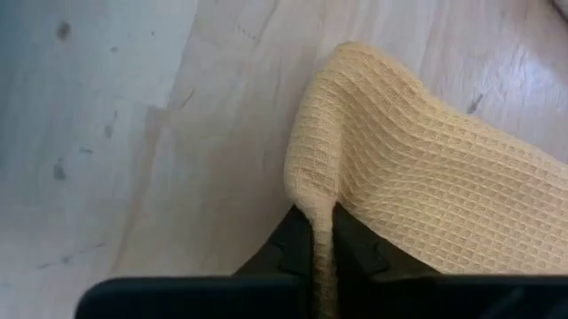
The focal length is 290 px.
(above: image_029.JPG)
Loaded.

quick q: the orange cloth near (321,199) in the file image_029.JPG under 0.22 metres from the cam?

yes

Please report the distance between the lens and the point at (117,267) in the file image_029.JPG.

0.095 metres

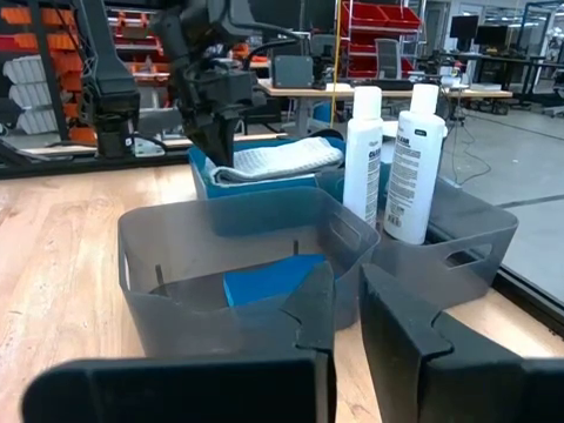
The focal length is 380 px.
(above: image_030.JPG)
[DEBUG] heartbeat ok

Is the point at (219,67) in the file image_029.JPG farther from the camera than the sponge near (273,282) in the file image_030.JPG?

no

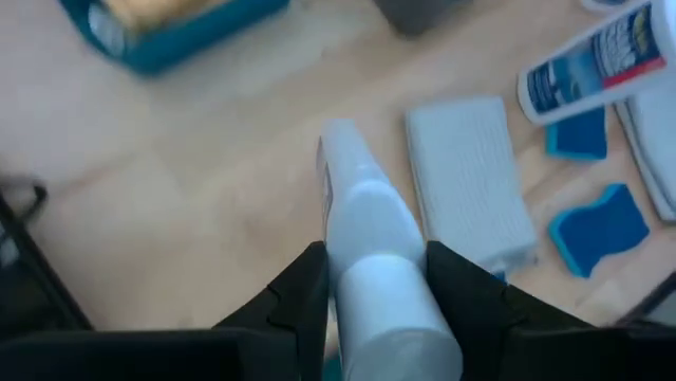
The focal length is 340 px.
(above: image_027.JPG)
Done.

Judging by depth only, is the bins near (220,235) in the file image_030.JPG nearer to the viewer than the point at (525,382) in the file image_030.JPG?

no

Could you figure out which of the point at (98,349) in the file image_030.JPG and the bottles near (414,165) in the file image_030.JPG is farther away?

the bottles near (414,165) in the file image_030.JPG

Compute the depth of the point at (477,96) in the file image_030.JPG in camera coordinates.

2.513 metres

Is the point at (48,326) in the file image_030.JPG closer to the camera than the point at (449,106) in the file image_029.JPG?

no

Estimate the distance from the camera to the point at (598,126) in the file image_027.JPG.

0.382 metres

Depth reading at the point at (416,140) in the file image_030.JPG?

0.398 metres

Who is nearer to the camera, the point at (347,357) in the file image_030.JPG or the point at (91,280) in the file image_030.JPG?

the point at (347,357) in the file image_030.JPG

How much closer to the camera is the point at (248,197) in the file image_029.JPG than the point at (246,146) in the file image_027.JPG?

0.217 metres

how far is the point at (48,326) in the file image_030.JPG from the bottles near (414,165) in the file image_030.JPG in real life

0.378 metres

